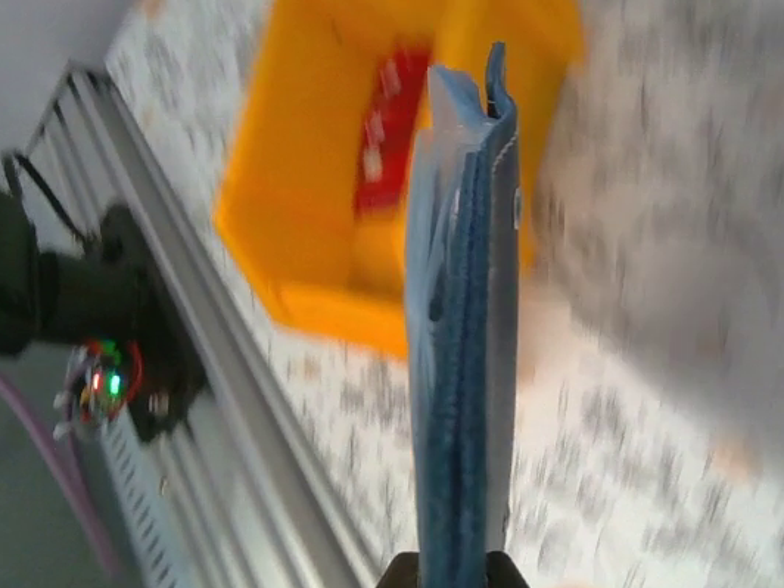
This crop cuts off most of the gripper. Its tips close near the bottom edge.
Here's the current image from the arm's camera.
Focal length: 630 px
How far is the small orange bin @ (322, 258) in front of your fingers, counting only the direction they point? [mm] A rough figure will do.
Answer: 230 millimetres
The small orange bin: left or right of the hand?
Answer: left
